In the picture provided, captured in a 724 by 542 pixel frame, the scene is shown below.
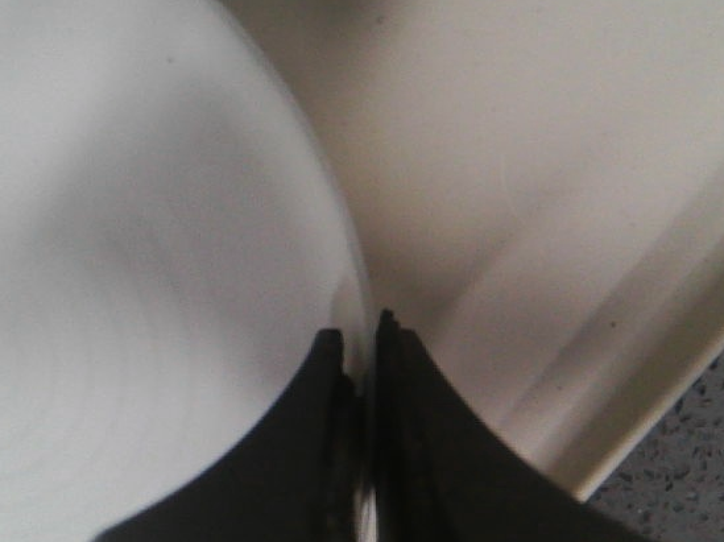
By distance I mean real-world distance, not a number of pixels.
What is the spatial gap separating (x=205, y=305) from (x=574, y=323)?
7.8 centimetres

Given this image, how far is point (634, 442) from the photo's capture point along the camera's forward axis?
146 millimetres

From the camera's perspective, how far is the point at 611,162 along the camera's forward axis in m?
0.130

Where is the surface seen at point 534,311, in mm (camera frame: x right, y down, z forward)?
(37, 9, 138)

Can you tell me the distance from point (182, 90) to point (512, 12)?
0.064 m

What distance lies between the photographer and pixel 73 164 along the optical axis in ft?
0.415

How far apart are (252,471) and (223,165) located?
6.7 cm

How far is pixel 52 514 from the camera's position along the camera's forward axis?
0.489 feet

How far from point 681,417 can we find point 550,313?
39 millimetres

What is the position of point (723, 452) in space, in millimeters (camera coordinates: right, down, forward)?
(81, 41, 148)

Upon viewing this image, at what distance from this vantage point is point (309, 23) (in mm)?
122

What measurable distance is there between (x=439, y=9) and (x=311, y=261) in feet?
0.180

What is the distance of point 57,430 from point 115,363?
0.068 feet

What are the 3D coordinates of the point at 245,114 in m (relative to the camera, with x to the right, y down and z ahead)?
(-0.022, -0.030, 0.121)

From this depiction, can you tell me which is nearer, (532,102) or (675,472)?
(532,102)

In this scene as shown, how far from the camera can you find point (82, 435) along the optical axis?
0.471 ft

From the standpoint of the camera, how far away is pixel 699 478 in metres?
0.150

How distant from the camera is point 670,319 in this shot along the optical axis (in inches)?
5.47

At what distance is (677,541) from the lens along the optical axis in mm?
153
